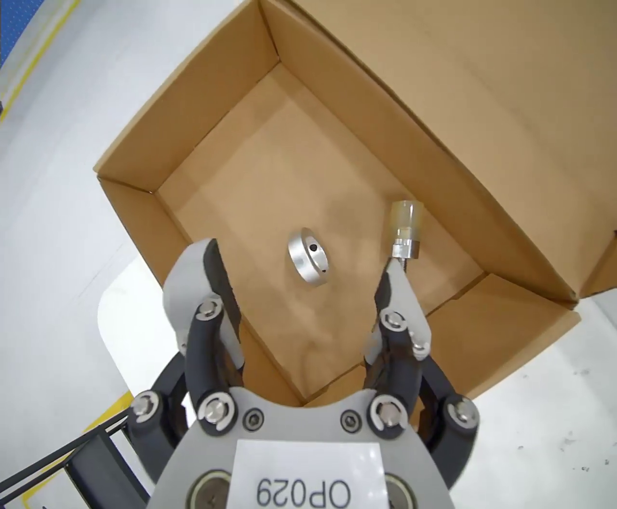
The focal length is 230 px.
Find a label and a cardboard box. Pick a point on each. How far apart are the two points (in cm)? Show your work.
Label: pixel (273, 474), depth ≈ 4.8 cm
Cardboard box: pixel (314, 113), depth ≈ 22.3 cm
Offset in the image plane ≈ 19.1 cm
Depth offset = 22.3 − 4.8 = 17.5 cm
Total distance = √(offset in the image plane² + depth offset²) = √(19.1² + 17.5²) = 25.9 cm
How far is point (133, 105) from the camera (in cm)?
112.9
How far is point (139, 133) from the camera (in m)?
0.206
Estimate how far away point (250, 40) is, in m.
0.197
